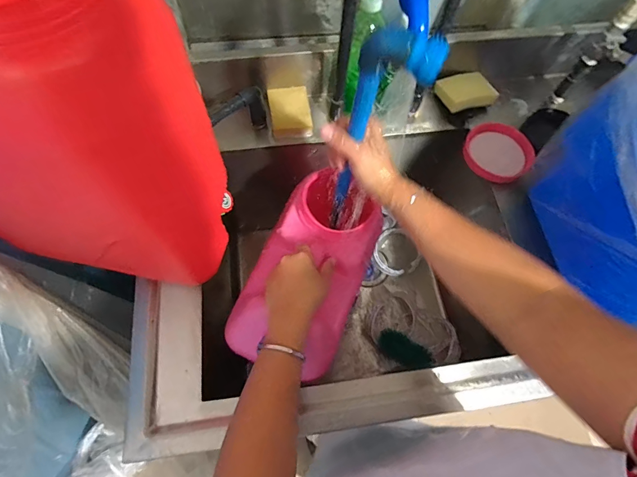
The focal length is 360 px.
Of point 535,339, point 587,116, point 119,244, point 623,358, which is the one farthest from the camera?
point 587,116

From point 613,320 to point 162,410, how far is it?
0.517 metres

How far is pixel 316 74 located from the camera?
0.679 meters

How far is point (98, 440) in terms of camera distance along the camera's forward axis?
0.679m

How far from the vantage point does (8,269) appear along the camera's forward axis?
0.480 meters

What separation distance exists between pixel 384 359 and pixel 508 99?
2.078 ft

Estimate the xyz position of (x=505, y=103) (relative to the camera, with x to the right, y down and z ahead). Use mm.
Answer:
(379, -274, 723)

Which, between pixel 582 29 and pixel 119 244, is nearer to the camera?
pixel 119 244

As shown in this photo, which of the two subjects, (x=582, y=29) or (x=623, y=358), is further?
(x=582, y=29)

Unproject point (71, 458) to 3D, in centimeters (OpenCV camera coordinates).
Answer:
(-45.0, 40.0, 64.7)

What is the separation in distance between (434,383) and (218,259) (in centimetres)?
36.6

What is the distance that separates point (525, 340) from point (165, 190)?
0.374 meters

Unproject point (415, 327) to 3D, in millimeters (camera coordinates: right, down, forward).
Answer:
(243, 225, 898)

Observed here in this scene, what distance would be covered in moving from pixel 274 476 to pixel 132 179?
0.294m

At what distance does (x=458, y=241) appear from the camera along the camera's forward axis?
0.395 metres

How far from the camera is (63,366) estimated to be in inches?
21.45

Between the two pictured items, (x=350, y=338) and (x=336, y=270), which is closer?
(x=336, y=270)

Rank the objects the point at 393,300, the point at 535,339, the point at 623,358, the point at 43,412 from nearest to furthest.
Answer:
the point at 623,358, the point at 535,339, the point at 43,412, the point at 393,300

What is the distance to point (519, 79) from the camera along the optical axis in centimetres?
75.8

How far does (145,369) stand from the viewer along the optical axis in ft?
1.664

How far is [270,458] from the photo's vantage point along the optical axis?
1.083 ft

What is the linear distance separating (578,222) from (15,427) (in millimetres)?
855

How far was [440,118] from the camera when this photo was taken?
0.714m
